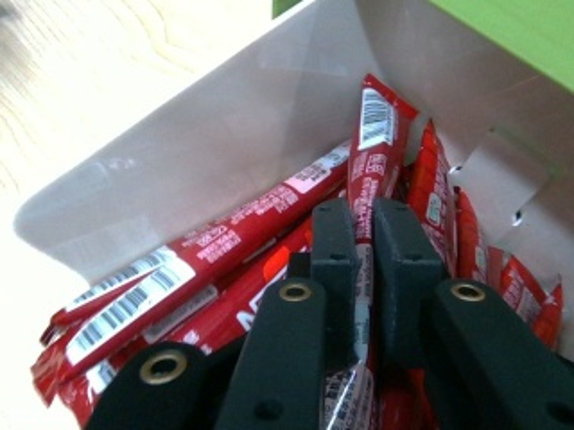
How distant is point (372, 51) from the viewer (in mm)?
139

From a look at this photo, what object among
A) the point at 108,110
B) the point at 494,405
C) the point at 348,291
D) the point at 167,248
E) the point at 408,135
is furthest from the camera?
the point at 108,110

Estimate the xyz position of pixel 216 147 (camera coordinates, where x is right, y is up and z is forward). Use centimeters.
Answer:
(-2.1, 2.0, 12.0)

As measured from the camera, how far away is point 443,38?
0.119m

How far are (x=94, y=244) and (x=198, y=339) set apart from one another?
0.137 feet

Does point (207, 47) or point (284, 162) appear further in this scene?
point (207, 47)

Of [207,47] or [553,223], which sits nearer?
[553,223]

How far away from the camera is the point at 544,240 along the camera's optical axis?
14.6cm

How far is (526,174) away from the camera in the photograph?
0.131 meters

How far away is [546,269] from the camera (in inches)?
6.06

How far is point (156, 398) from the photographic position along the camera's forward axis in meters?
0.054

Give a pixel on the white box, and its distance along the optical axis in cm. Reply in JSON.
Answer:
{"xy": [210, 135], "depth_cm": 11.6}

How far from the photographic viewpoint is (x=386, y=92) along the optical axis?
0.140 meters

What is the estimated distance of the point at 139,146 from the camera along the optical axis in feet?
0.333

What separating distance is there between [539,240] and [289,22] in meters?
0.126

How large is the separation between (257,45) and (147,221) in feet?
0.195

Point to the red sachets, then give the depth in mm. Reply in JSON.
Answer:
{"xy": [237, 233], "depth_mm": 122}

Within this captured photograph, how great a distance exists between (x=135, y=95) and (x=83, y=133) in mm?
38

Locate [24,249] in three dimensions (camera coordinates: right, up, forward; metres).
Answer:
(-0.134, -0.018, 0.212)
